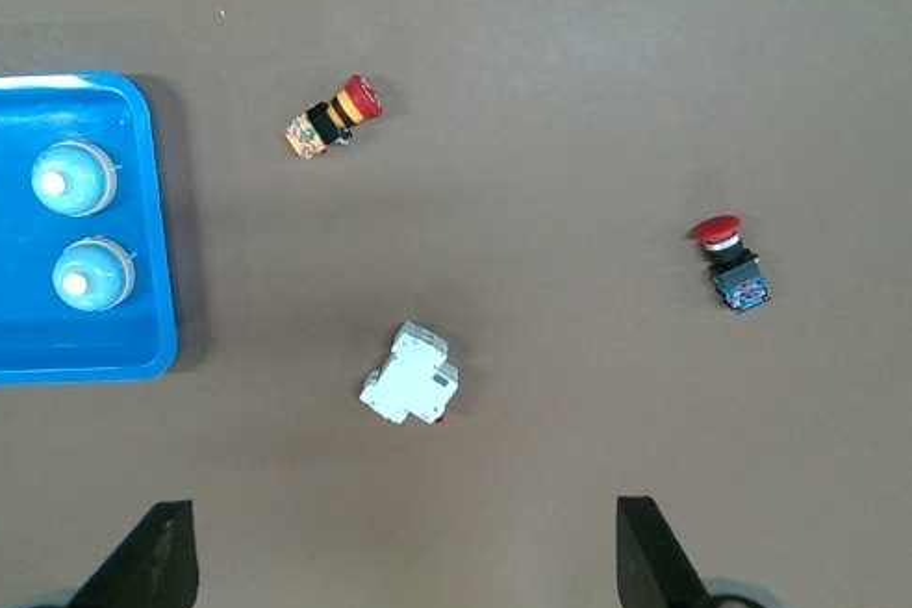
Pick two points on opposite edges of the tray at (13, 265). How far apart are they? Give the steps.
Real span ~ 25.8 cm
Opposite edges: (7, 79), (17, 383)
Apparent span = sqrt((17 - 7)**2 + (383 - 79)**2) = 304 px
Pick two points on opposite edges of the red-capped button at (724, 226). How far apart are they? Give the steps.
Real span ~ 3.6 cm
Opposite edges: (699, 239), (739, 219)
Apparent span = sqrt((739 - 699)**2 + (239 - 219)**2) = 45 px
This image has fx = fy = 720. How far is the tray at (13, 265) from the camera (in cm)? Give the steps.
Depth = focal length * real span / apparent span = 720 * 25.8 / 304 = 61.1 cm
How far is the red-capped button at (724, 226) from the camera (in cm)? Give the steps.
Depth = focal length * real span / apparent span = 720 * 3.6 / 45 = 57.6 cm
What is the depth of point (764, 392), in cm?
65.1
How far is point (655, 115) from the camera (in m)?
0.603
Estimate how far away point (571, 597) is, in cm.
69.9
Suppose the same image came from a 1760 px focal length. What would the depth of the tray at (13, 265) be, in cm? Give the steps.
Depth = focal length * real span / apparent span = 1760 * 25.8 / 304 = 149.4 cm
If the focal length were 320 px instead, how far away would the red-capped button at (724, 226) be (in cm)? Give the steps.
Depth = focal length * real span / apparent span = 320 * 3.6 / 45 = 25.6 cm
